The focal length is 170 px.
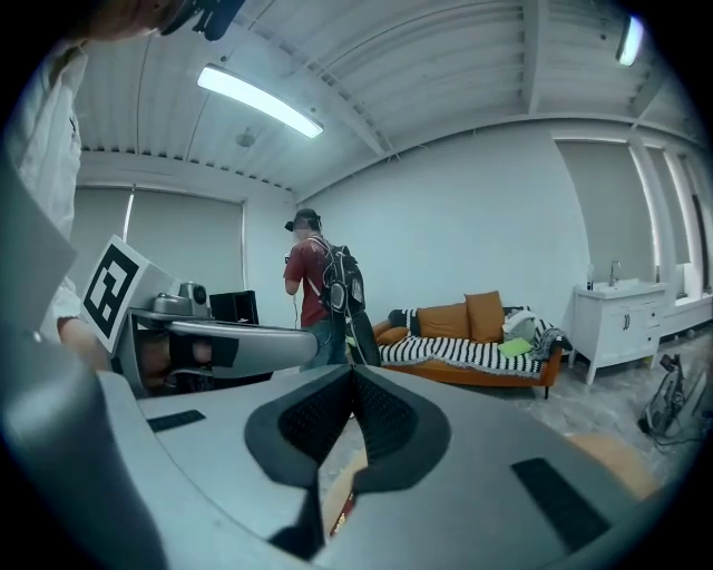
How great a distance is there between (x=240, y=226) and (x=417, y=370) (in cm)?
316.0

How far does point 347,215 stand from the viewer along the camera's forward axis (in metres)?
2.566

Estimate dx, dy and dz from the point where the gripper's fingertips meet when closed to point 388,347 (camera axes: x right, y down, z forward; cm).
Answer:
(32.0, 55.6, 147.0)

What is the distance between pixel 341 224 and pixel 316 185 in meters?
0.935

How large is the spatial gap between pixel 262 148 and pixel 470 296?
3.114 m

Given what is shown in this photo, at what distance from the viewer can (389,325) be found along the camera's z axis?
194.7 cm

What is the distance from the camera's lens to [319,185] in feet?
8.831

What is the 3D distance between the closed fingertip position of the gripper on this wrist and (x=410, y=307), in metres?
2.043

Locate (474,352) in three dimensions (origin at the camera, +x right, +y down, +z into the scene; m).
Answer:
(0.949, 0.539, 1.150)

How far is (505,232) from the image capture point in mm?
1385

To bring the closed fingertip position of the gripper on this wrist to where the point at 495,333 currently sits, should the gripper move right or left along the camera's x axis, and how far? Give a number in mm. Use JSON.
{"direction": "right", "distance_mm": 1262}

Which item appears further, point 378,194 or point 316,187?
point 316,187

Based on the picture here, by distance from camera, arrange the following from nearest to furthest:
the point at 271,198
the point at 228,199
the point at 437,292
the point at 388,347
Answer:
the point at 388,347, the point at 437,292, the point at 228,199, the point at 271,198

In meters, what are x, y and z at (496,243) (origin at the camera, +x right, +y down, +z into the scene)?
(1.468, -0.443, 1.449)

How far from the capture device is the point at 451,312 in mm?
1553

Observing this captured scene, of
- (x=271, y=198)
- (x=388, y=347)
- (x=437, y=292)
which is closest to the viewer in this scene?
(x=388, y=347)

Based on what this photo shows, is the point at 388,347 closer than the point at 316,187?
Yes

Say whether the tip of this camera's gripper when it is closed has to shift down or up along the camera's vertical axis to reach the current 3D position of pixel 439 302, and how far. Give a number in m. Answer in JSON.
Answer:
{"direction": "down", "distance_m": 0.140}

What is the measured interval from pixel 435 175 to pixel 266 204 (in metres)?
2.705

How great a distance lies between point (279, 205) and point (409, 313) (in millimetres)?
2905

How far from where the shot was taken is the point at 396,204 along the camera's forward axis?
2.109 metres

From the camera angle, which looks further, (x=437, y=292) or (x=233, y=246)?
(x=233, y=246)

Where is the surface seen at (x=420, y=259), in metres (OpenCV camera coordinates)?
(0.776, -0.307, 1.953)

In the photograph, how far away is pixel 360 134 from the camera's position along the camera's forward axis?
159.6 centimetres

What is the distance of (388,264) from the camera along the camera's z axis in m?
2.197

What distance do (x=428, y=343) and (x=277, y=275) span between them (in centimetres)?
249.4

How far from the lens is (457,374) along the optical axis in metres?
1.095
